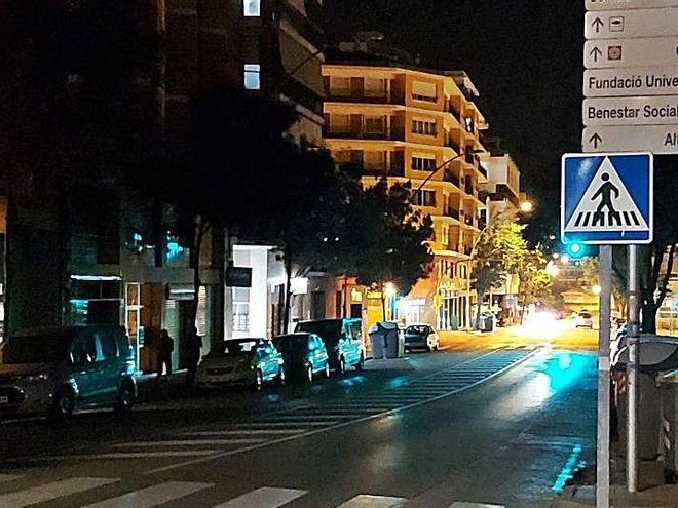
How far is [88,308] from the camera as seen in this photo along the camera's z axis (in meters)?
35.1

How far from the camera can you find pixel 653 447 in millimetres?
15767

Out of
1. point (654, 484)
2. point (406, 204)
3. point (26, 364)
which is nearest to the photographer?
point (654, 484)

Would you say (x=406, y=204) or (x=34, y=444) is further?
(x=406, y=204)

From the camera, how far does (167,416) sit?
2495 centimetres

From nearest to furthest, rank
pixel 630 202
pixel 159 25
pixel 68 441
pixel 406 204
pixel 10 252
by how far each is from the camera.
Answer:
pixel 630 202, pixel 68 441, pixel 10 252, pixel 159 25, pixel 406 204

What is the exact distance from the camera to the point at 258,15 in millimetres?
49387

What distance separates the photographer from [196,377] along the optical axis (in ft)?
109

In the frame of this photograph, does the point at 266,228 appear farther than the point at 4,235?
Yes

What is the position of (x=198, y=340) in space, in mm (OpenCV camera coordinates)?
(-4176, 2570, 35671)

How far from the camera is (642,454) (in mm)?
15674

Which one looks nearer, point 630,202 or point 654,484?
point 630,202

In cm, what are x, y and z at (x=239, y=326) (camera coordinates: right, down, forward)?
(-416, 306, 5030)

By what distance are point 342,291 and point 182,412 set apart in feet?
141

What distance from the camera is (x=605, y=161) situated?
10.1m

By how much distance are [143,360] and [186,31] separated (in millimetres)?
12993

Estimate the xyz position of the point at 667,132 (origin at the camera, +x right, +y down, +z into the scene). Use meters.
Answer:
(2.88, -1.06, 10.50)

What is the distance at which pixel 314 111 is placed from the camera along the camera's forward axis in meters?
57.5

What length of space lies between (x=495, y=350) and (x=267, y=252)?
52.4ft

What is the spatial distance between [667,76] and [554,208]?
31.0m

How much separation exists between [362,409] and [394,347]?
28.3 metres

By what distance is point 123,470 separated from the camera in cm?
1504

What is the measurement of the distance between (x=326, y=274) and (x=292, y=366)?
22.8 m
